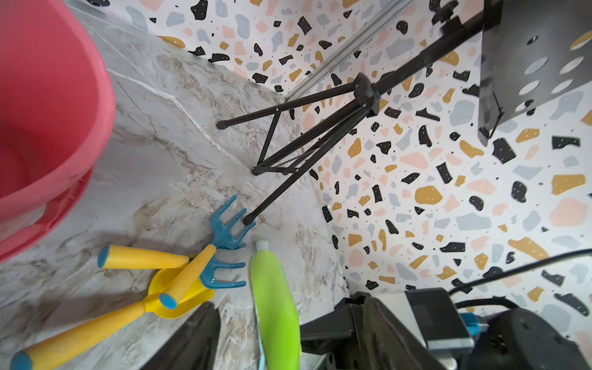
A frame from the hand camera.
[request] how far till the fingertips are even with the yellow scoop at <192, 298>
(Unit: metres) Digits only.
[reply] 0.154
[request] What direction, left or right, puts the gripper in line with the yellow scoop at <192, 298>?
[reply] left
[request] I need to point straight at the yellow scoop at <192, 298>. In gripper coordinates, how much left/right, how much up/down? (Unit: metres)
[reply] left by 0.153; down by 0.193
